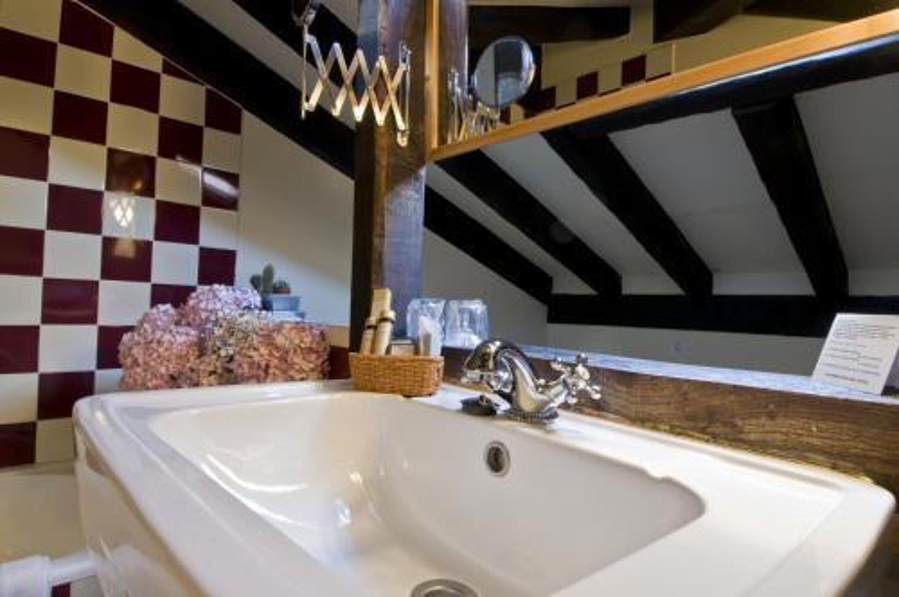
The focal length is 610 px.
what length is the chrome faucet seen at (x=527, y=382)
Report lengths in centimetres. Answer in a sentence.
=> It's 18.6 cm long.
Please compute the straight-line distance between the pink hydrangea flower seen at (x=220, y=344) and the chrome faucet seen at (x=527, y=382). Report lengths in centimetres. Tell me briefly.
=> About 70.4 cm apart.
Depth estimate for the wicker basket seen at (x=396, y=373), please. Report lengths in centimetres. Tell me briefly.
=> Roughly 98.1 cm.
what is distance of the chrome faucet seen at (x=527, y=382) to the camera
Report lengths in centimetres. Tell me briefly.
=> About 81.0 cm.
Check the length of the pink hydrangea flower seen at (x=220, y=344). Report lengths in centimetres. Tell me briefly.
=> 41.9 cm end to end.
